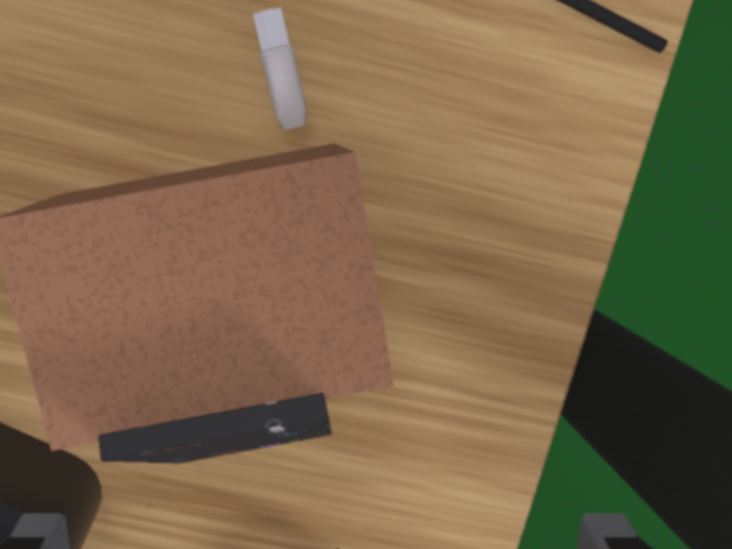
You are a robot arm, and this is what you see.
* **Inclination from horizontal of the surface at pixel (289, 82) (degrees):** 1°
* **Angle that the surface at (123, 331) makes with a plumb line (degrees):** 90°
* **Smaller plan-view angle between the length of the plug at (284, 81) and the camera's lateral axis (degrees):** 78°
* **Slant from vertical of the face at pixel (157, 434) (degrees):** 62°
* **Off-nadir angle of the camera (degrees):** 14°
